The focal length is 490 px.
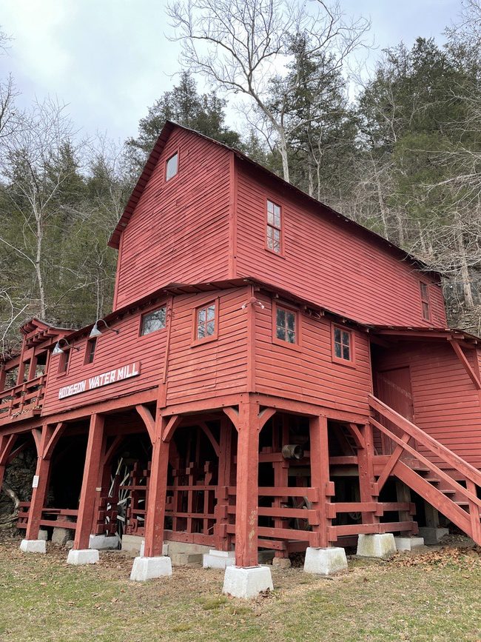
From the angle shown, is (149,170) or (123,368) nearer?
(123,368)

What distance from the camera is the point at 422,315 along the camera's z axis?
18797 millimetres

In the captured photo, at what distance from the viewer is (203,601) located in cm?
771

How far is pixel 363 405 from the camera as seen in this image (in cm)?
1216

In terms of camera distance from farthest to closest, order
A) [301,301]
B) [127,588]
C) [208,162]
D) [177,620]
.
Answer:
[208,162], [301,301], [127,588], [177,620]

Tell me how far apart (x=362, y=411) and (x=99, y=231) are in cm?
2213

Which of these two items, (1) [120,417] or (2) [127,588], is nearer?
(2) [127,588]

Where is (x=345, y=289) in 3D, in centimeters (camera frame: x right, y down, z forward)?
(327, -97, 1524)

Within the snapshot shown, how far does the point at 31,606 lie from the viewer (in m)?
8.09

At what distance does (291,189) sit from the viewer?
14.0 metres

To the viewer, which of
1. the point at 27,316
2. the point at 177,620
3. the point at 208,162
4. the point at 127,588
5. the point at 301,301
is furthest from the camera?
the point at 27,316

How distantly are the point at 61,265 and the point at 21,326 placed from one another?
10300 millimetres

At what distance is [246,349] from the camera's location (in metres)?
9.57

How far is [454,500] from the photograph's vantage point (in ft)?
35.9

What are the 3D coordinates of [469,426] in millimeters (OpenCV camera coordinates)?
(5835, 2696, 12430)

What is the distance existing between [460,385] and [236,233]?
7032 millimetres

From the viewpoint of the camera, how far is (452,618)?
20.6 ft

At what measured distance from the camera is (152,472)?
10.4 meters

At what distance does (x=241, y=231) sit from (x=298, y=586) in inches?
316

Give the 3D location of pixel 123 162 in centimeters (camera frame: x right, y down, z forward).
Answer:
(-842, -1144, 3525)

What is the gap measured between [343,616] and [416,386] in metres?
8.17

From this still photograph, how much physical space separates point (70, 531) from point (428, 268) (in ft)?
53.5

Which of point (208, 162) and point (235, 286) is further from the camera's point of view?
point (208, 162)
